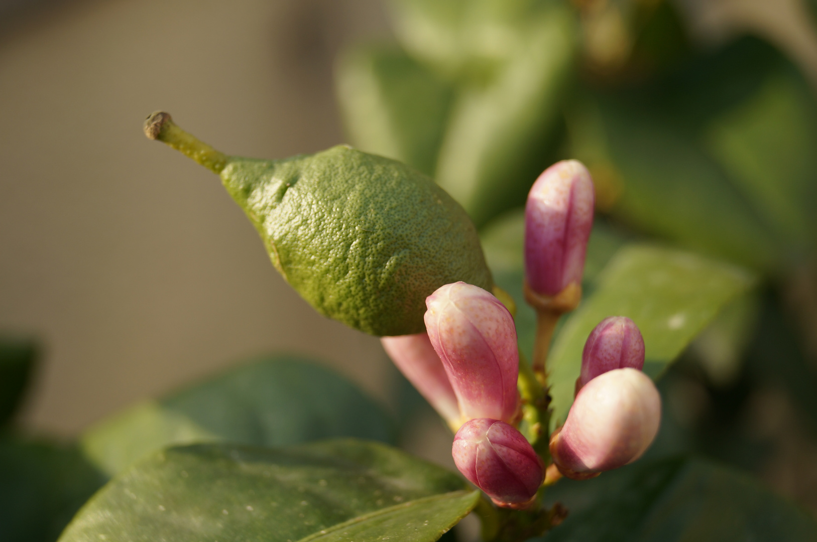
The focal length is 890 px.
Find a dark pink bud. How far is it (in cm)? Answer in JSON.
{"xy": [475, 349], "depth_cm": 8.6}
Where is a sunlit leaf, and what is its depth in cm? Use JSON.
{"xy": [650, 305], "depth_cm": 12.0}
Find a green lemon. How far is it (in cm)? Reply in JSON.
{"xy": [348, 229], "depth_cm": 8.6}
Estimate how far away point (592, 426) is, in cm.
8.3
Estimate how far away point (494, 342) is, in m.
0.087
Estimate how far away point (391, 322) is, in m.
0.090
